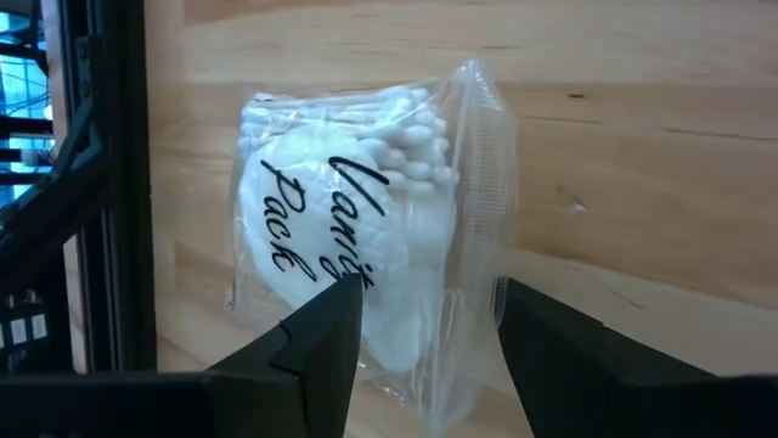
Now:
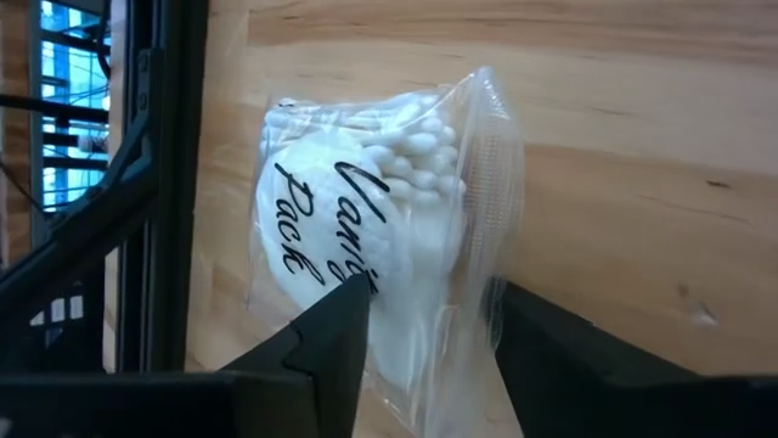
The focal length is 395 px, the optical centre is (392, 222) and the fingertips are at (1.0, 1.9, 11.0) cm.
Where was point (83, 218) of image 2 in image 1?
[35, 207]
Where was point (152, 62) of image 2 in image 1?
[91, 50]
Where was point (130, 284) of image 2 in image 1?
[92, 267]
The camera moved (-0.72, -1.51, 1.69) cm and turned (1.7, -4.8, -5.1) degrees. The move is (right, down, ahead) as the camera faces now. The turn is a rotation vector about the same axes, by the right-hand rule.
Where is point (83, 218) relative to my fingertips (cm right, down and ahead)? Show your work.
Match in image 1: (35, 207)
Lens distortion: small
Without the rotation = (35, 207) rotated by (-1.7, 4.8, 5.1) degrees = (94, 191)
Parallax in y = 191 - 218 = -27 px
Pixels from centre = 191 - 222 = -31 px
Depth = (focal length · move down - pixels from centre · move ahead) / parallax = (395 · (-1.51) - (-31) · 1.69) / (-27) = (-596.45 - (-52.39)) / (-27) = -544.06 / (-27) = 20.2 cm
Right of the camera ≈ -16.1 cm
Down from the camera ≈ -0.2 cm
Offset = (right, down, depth) - fingertips = (-16.1, -0.2, 20.2) - (1.0, 1.9, 11.0) = (-17.1, -2.1, 9.2) cm
Would closing now pinch that exact spot? no
